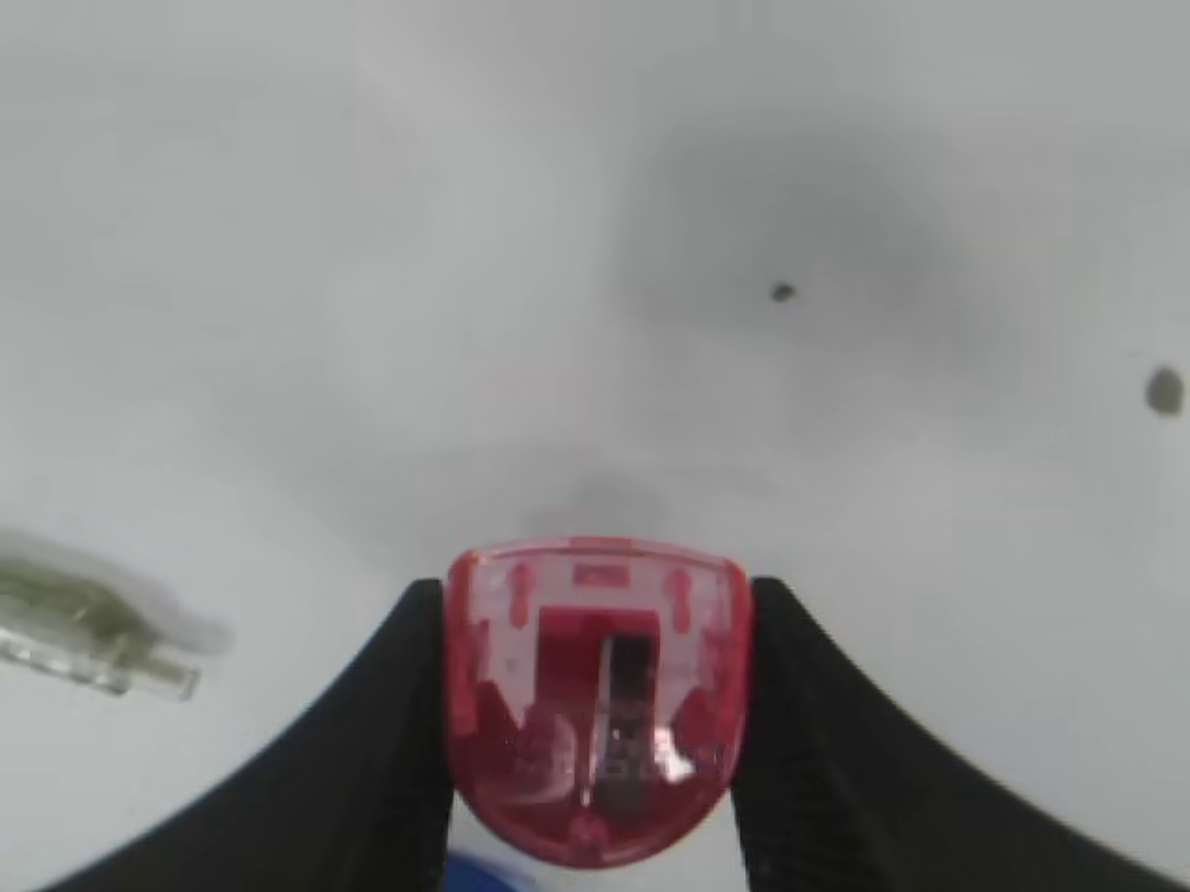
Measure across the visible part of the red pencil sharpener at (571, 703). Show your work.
Actual size ≈ 3.3 cm
Opposite edges: (447, 703), (746, 703)
Apparent size = 746 − 447 = 299 px
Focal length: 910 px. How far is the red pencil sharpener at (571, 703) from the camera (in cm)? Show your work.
Depth = focal length × actual size / apparent size = 910 × 3.3 / 299 = 10.0 cm
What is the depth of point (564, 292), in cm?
13.9
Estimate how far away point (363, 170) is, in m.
0.13
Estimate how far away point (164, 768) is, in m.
0.18
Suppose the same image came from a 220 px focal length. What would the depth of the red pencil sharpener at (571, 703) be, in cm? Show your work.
Depth = focal length × actual size / apparent size = 220 × 3.3 / 299 = 2.4 cm
